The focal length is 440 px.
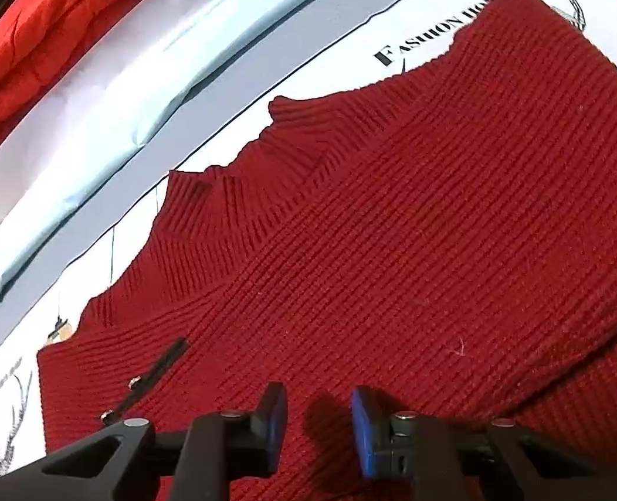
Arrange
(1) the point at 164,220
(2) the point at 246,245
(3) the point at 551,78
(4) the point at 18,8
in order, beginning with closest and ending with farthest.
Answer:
(3) the point at 551,78
(2) the point at 246,245
(1) the point at 164,220
(4) the point at 18,8

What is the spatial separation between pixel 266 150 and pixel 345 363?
184 mm

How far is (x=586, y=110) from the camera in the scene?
0.527ft

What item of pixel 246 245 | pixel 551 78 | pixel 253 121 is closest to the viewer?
pixel 551 78

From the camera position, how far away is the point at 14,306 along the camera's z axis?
523mm

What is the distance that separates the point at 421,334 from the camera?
0.552ft

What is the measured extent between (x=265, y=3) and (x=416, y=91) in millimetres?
304

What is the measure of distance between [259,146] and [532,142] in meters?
0.20

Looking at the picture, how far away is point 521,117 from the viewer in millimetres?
181

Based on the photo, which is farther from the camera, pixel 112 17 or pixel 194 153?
pixel 112 17

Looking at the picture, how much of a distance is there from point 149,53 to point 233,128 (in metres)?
0.30

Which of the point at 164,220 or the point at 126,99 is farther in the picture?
the point at 126,99

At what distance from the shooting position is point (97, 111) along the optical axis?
580 millimetres

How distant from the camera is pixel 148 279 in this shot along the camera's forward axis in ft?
1.03

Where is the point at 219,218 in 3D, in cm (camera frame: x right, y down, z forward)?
(-6.2, -2.3, 30.3)

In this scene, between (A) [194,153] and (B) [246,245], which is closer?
(B) [246,245]

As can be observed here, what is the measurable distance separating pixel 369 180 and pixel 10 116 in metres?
0.63

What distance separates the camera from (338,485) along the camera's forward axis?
0.14 meters

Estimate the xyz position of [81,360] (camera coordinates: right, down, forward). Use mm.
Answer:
(-177, 81, 302)

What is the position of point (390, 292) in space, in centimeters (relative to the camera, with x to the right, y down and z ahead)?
(3.5, 1.7, 18.5)

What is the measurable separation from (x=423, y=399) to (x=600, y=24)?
0.27 metres

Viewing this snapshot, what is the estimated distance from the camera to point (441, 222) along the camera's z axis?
0.606 ft

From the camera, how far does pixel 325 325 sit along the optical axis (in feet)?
0.64
